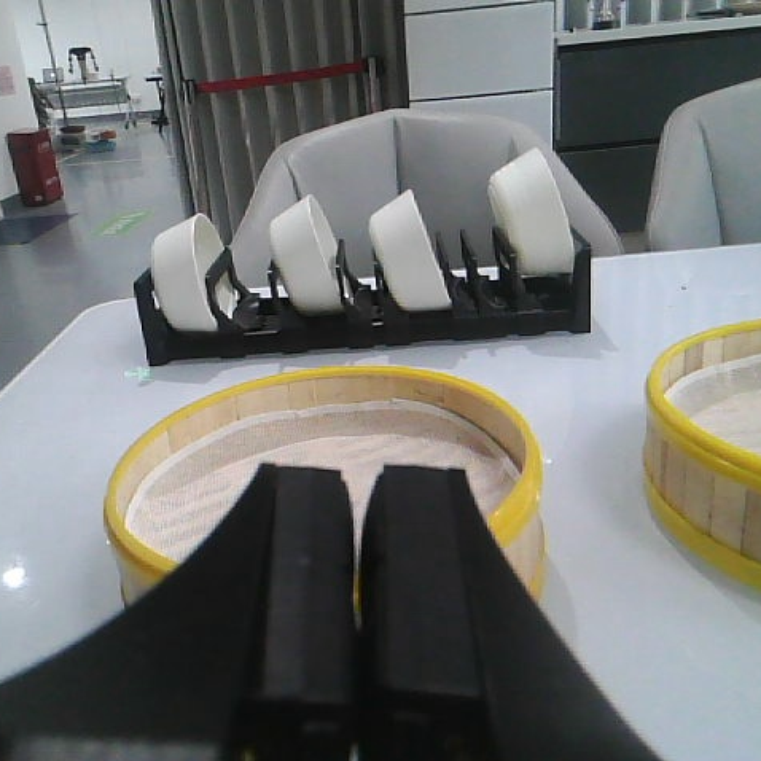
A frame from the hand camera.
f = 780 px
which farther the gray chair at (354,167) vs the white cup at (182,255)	The gray chair
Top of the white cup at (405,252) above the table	0.115 metres
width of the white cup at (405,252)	0.049 metres
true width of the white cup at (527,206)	0.055 metres
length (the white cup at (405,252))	0.103 metres
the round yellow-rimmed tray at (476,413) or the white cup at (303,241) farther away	The white cup
